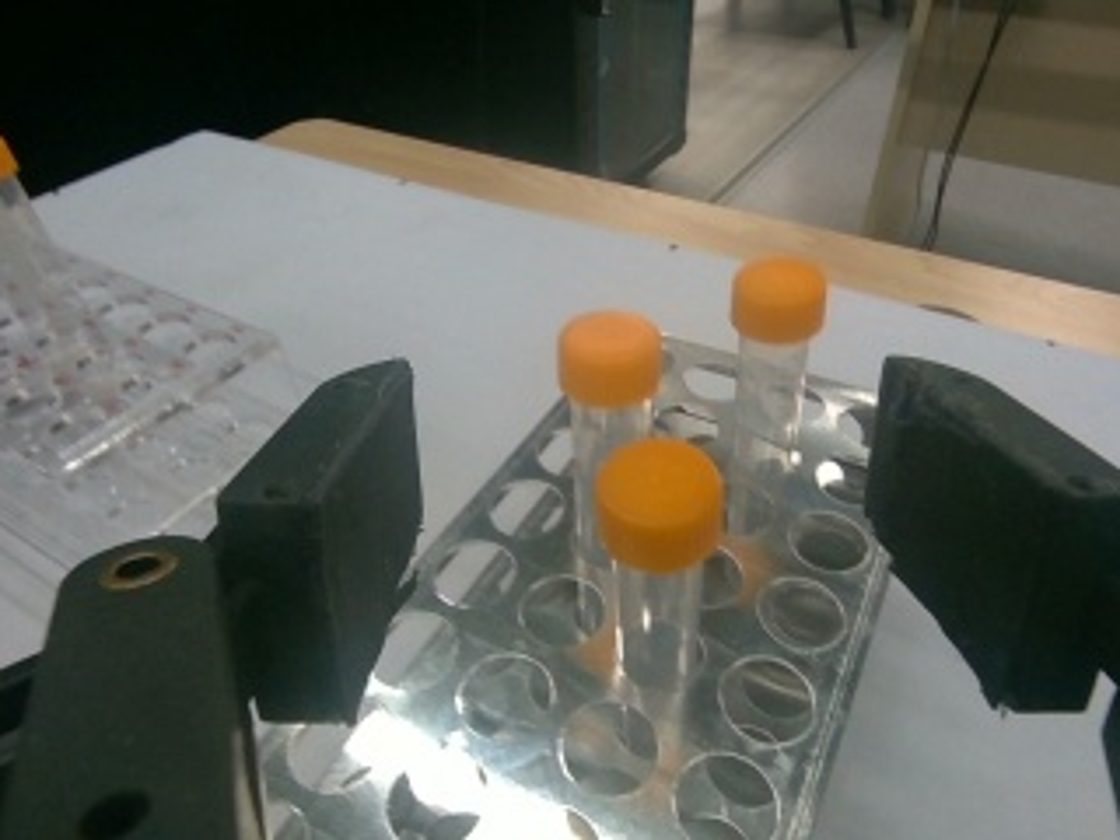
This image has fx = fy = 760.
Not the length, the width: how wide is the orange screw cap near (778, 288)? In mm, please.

20 millimeters

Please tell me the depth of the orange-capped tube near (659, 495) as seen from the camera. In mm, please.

120 millimeters

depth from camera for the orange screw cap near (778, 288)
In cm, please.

16.8 centimeters

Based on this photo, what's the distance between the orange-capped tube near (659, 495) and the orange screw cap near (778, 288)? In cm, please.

7.0 centimeters

